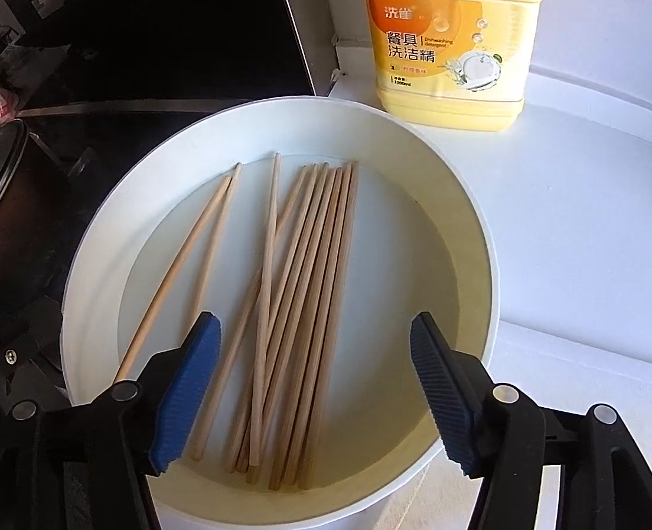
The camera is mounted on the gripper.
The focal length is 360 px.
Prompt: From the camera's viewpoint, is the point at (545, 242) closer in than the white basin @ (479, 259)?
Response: no

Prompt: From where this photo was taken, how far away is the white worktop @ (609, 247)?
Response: The depth at the white worktop @ (609, 247) is 23.3 cm.

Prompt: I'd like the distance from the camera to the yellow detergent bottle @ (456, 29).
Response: Measured from the camera, the yellow detergent bottle @ (456, 29) is 21.1 cm away.

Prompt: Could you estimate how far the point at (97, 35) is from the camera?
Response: Seen from the camera, the point at (97, 35) lies at a depth of 33.1 cm.

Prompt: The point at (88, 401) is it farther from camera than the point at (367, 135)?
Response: no

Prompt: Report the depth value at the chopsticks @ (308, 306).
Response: The depth at the chopsticks @ (308, 306) is 23.8 cm.

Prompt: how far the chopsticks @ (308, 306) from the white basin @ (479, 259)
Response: The segment joining the chopsticks @ (308, 306) and the white basin @ (479, 259) has a length of 11.2 cm.

